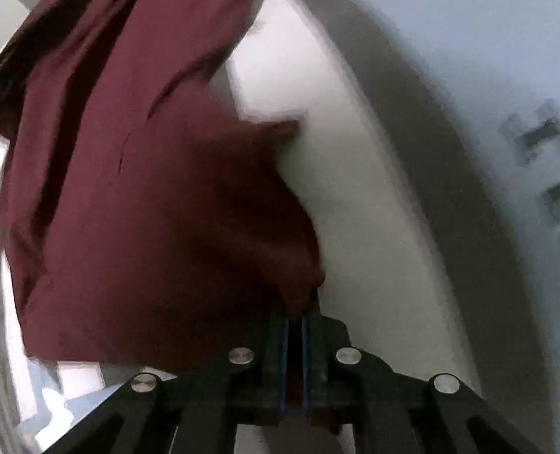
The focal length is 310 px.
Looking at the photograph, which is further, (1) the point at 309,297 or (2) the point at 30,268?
(2) the point at 30,268

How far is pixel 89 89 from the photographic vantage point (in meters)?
0.237

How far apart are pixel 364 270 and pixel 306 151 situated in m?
0.067

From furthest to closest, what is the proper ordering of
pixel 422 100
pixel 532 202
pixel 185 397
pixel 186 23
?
pixel 186 23 → pixel 422 100 → pixel 532 202 → pixel 185 397

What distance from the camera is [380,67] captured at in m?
0.158

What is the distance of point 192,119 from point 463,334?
7.48 inches

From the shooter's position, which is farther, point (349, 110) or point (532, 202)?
point (349, 110)

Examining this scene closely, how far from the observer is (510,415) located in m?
0.096

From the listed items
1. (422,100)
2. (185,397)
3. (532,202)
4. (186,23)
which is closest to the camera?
(185,397)

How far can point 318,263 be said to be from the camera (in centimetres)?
14.2

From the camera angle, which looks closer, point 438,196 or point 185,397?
point 185,397

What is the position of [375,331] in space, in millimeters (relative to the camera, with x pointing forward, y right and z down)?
(127, 41, 46)

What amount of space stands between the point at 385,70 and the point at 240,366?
0.164 meters

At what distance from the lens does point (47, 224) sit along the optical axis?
220 millimetres

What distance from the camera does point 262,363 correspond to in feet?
0.272

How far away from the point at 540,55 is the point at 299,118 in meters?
0.168

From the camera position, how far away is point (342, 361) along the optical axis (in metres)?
0.082

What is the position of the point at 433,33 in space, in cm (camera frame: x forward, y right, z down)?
(15.2, 9.4, -12.0)

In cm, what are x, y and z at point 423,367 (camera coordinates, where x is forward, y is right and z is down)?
(11.7, 6.1, 6.2)

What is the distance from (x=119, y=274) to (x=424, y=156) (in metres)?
0.178

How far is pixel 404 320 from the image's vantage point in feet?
0.409

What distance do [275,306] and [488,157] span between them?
0.419 feet

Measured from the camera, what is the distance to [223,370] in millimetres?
79
